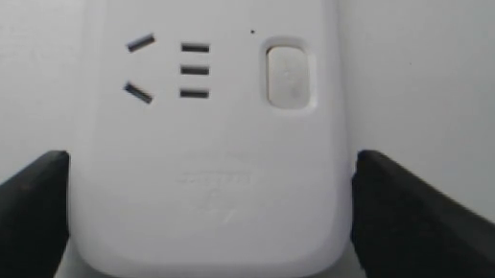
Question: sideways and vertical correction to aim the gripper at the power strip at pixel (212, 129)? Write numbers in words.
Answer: Left zero centimetres / up two centimetres

